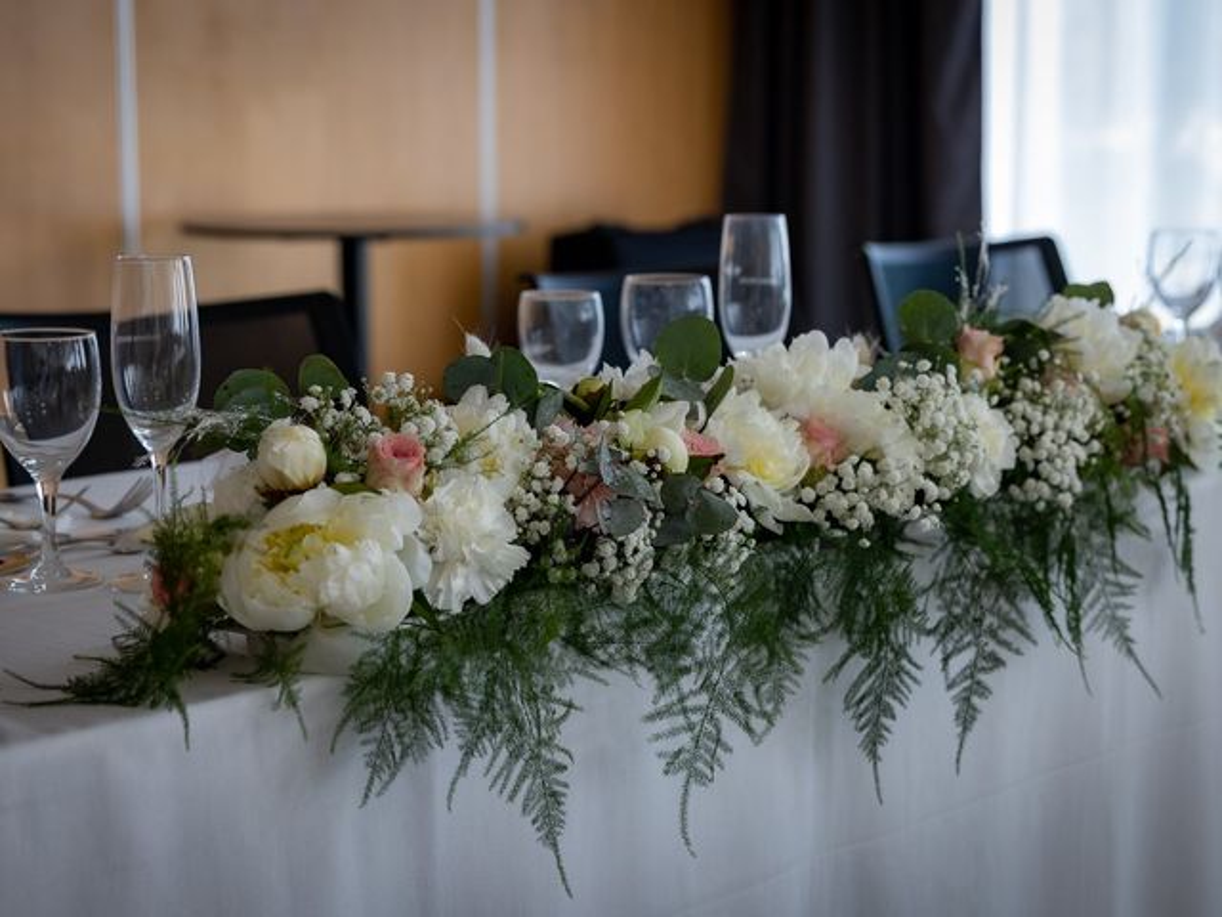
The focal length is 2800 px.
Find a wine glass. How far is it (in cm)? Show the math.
Pixel: (155, 352)
Opposite edges: (149, 255), (161, 516)
Size in the image = √((161 - 149)² + (516 - 255)²) = 261 px
Actual size ≈ 20.7 cm
Depth = focal length · actual size / size in the image = 2800 · 20.7 / 261 = 222.1 cm
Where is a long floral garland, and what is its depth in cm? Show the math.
Pixel: (682, 532)
Opposite edges: (71, 684), (1207, 455)
Size in the image = √((1207 - 71)² + (684 - 455)²) = 1159 px
Actual size ≈ 86.3 cm
Depth = focal length · actual size / size in the image = 2800 · 86.3 / 1159 = 208.5 cm
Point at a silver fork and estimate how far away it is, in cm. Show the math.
Pixel: (119, 505)
Opposite edges: (65, 503), (151, 493)
Size in the image = √((151 - 65)² + (503 - 493)²) = 87 px
Actual size ≈ 8.1 cm
Depth = focal length · actual size / size in the image = 2800 · 8.1 / 87 = 260.7 cm
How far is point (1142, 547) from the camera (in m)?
2.538
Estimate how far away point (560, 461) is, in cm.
203.0
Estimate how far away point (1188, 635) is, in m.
2.639
